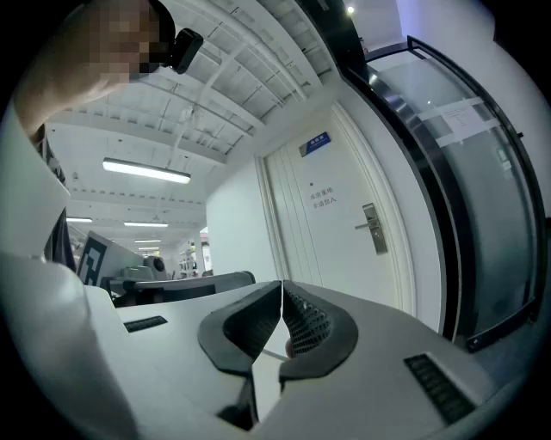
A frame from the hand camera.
Input: Give me the range from the camera to the point at column 283, row 163.
Output: about 119.8 cm
Input: Please estimate how far the point at column 376, row 184 lies from the point at column 292, row 142.
Output: about 85.2 cm
Input: Which would the camera see as farther away: the point at column 343, row 251 or the point at column 376, row 184?
Output: the point at column 343, row 251
Input: What depth would a depth sensor at the camera report for the point at column 290, row 197?
Output: about 111.5 cm
Input: Between the point at column 230, row 143 and the point at column 292, row 142, which is further from where the shot was taken?
Output: the point at column 230, row 143
Input: What's the camera depth reading for the point at column 226, row 142?
Output: about 168.1 cm
